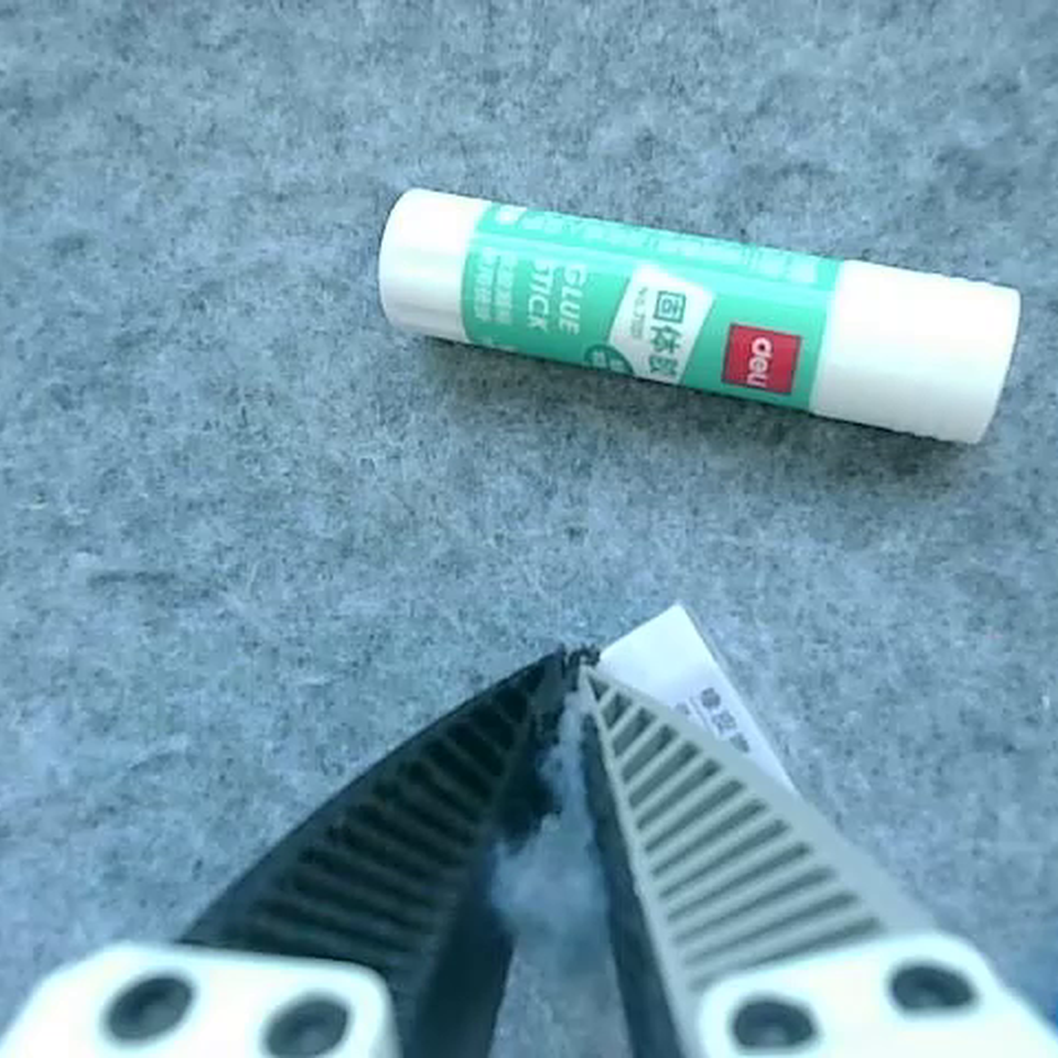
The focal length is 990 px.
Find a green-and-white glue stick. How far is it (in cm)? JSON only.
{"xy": [840, 340], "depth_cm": 12.6}
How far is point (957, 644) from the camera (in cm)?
13.2
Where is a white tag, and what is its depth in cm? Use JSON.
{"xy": [664, 655], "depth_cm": 13.9}
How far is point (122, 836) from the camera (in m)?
0.149
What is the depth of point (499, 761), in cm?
11.3
